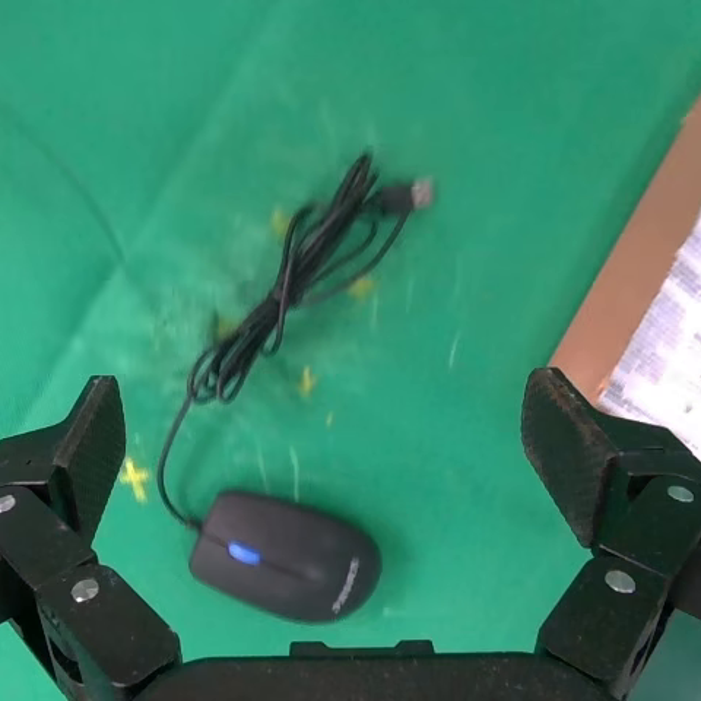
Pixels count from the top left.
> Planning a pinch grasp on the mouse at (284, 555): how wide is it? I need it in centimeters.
Approximately 5.8 cm.
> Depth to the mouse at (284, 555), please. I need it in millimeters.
I'd say 332 mm.
